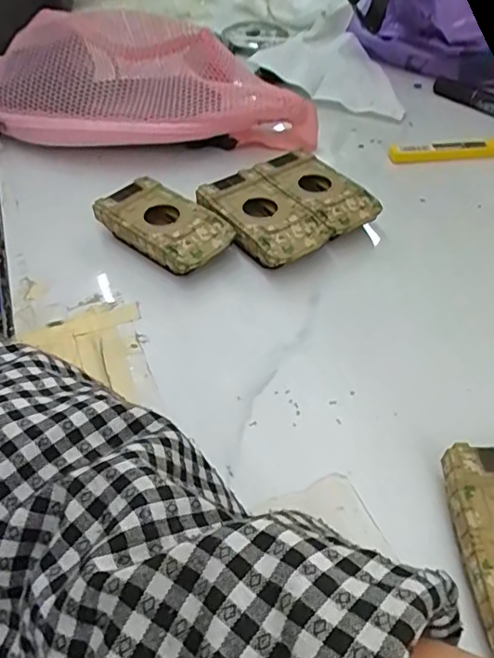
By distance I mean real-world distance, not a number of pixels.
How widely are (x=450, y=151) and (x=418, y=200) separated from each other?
0.075 metres

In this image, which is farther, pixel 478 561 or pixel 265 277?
pixel 265 277

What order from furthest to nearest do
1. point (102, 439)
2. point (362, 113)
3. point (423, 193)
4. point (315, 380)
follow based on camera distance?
point (362, 113)
point (423, 193)
point (315, 380)
point (102, 439)

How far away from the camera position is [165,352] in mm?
322

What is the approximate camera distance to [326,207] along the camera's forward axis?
1.251ft

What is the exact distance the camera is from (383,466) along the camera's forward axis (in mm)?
270

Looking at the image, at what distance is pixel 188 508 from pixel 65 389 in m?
0.086

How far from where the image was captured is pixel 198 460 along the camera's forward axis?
0.702ft

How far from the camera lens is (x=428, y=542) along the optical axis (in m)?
0.241

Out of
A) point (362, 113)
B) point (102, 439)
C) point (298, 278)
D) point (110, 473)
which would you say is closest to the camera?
point (110, 473)

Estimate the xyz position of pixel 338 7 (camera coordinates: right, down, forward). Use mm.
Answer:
(107, -374, 643)

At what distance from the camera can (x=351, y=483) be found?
10.35 inches

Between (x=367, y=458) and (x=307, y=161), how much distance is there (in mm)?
245

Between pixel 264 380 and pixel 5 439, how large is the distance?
151 mm

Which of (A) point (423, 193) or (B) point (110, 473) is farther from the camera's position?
(A) point (423, 193)

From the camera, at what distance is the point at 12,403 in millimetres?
202

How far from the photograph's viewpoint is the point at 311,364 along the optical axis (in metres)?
0.316

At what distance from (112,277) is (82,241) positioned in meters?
0.053

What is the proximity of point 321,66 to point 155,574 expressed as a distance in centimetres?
53.5

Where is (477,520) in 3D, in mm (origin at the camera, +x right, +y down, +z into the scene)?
(96, 80, 226)

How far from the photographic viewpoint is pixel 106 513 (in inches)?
6.27

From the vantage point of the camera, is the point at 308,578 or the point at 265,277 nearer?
the point at 308,578

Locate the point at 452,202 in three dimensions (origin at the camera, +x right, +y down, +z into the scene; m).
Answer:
(0.159, -0.097, 0.423)
